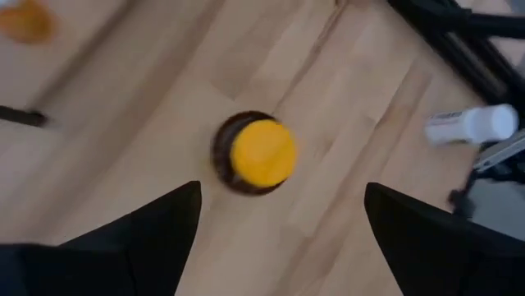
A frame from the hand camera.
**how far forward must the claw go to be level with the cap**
7.5 centimeters.

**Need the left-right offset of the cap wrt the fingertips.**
1.2 centimeters to the left.

